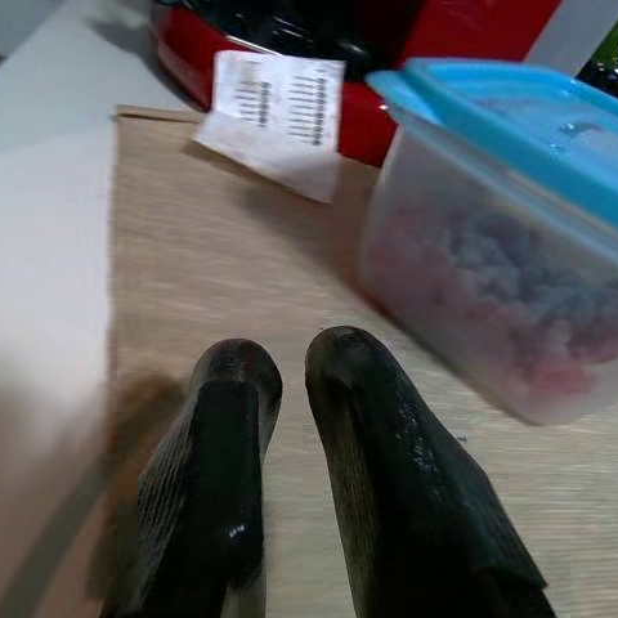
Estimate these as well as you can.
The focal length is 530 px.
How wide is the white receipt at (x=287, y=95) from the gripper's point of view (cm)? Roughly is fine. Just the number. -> 4
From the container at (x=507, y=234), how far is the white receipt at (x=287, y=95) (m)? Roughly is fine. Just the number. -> 0.16
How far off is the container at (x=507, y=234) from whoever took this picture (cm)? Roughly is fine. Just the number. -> 18
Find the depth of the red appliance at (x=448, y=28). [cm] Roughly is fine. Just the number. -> 30
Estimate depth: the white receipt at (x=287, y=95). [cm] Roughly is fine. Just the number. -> 29
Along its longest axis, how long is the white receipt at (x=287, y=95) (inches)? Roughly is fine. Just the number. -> 3
